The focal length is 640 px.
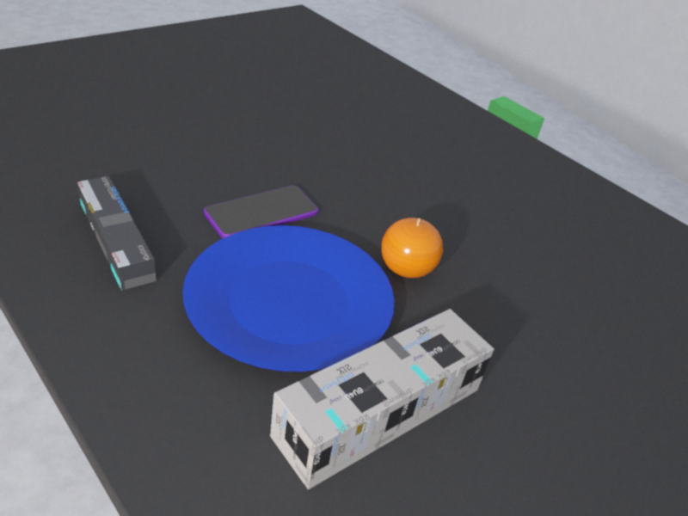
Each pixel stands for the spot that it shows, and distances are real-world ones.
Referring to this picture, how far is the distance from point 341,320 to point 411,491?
217mm

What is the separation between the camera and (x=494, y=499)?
0.59 m

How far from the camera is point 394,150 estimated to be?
1.06 meters

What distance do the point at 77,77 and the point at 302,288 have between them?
2.102ft

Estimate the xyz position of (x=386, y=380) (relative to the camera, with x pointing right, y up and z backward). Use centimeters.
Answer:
(4.0, -11.4, -59.8)

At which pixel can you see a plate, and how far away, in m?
(288,297), 0.758 m

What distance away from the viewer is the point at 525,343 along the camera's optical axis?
0.76 m

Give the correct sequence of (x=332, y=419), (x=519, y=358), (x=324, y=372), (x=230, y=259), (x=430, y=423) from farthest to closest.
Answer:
(x=230, y=259), (x=519, y=358), (x=430, y=423), (x=324, y=372), (x=332, y=419)

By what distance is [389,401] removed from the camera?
22.85 inches

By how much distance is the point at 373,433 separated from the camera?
23.25 inches

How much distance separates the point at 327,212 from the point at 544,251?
1.014 ft

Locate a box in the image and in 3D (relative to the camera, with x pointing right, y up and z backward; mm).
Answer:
[377, 396], at (30, -125, -583)

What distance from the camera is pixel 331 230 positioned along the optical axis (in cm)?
87.4

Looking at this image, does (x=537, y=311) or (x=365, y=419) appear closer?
(x=365, y=419)

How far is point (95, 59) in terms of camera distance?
3.867 ft

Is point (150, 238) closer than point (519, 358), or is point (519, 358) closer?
point (519, 358)

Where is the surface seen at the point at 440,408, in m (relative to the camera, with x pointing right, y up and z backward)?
(0.099, -0.153, -0.656)

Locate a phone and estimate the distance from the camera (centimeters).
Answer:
(261, 211), 87.4 centimeters

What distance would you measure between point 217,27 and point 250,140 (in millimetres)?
470

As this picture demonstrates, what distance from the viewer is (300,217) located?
0.88 m
